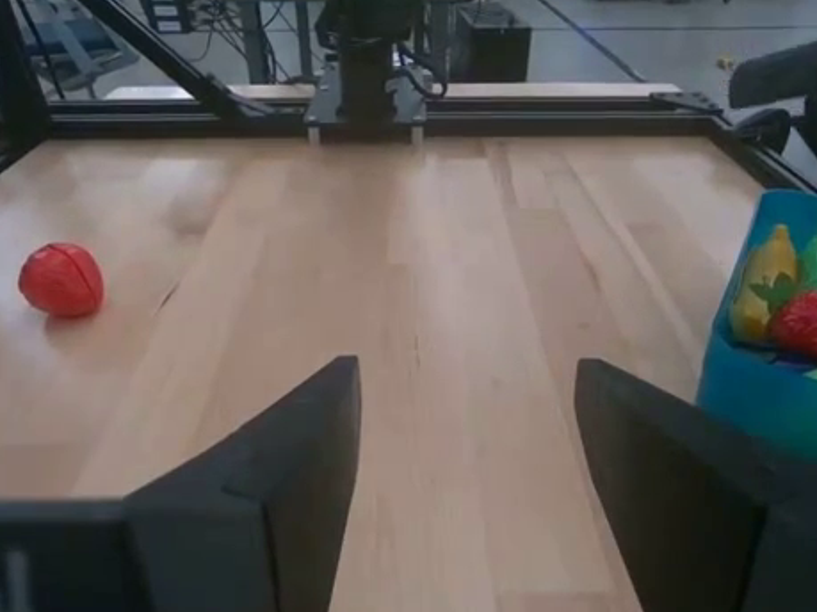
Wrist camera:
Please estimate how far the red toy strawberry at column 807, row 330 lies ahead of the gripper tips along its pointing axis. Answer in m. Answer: 0.163m.
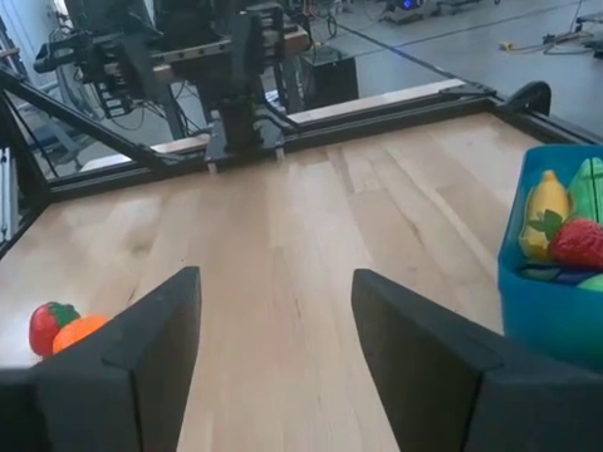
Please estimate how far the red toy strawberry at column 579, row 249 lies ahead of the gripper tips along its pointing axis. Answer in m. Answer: 0.146m.
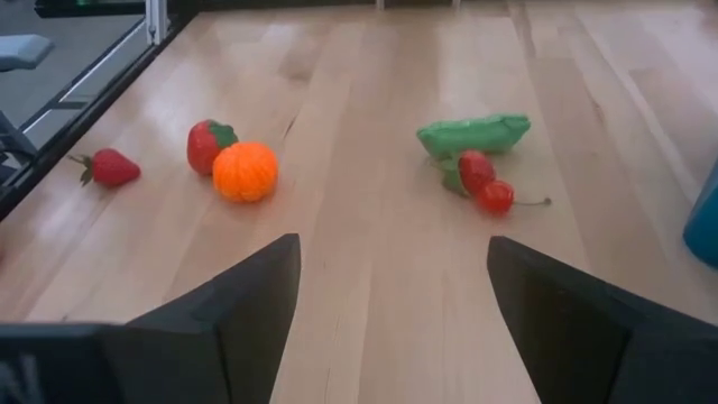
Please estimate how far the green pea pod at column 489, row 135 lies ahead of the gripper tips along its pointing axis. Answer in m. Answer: 0.201m.
